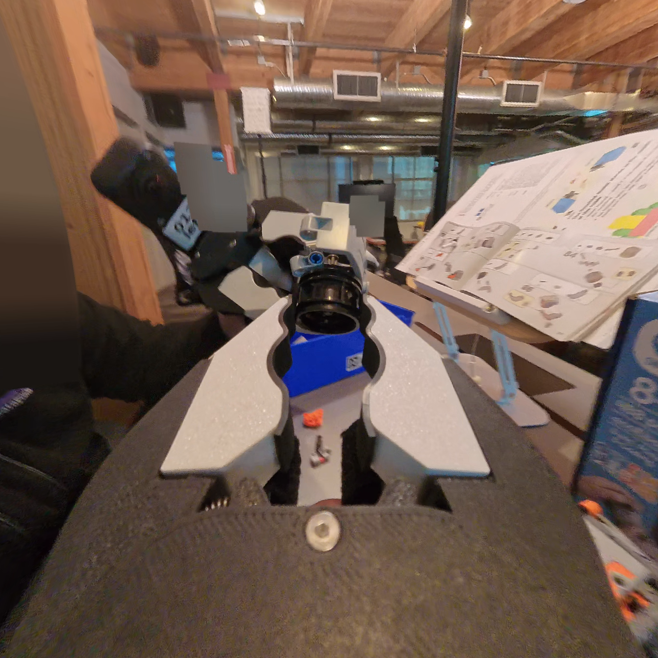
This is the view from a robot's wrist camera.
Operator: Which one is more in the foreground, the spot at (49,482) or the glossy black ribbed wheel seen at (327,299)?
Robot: glossy black ribbed wheel seen at (327,299)
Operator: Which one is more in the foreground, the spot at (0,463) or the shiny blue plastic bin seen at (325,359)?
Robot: spot at (0,463)
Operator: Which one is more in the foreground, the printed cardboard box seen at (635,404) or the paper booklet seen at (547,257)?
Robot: printed cardboard box
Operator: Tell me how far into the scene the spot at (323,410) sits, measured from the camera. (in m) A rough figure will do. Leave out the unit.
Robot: 0.47
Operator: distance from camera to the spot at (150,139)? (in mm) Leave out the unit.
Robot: 4712
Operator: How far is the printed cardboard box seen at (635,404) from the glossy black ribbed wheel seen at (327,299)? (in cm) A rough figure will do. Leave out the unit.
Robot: 28
